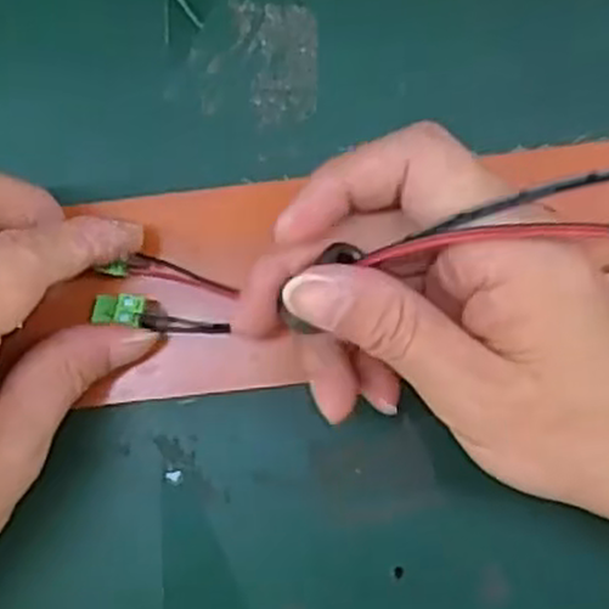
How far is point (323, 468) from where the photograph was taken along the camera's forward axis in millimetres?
319

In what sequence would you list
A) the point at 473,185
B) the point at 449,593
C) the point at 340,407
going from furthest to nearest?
the point at 449,593, the point at 340,407, the point at 473,185

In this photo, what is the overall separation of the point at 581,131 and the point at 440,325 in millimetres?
124

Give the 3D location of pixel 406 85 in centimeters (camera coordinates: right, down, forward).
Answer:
(3.7, -7.8, 32.9)

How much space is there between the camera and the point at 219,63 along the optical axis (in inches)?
12.98

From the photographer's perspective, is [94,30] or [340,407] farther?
[94,30]

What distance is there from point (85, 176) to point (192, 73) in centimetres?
5.4

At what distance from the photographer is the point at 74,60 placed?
331 mm

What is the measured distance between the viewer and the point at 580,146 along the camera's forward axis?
319mm

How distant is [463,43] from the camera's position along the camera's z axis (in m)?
0.330

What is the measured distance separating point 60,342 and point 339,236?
3.81 inches

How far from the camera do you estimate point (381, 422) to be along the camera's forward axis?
31.6 centimetres

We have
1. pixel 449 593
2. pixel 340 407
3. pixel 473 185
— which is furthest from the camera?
pixel 449 593

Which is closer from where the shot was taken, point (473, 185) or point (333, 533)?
point (473, 185)

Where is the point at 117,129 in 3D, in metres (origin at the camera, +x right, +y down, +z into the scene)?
(-0.068, -0.062, 0.326)

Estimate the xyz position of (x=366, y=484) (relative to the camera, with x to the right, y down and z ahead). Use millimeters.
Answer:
(23, 66, 318)

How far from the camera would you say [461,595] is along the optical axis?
1.025 feet

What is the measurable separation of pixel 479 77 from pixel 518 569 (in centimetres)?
17.6

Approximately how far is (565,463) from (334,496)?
99mm

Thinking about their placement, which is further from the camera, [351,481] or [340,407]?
[351,481]

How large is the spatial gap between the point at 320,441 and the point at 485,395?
0.090 m

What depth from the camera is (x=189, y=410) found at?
0.320m

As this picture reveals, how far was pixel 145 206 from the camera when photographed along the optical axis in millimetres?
307
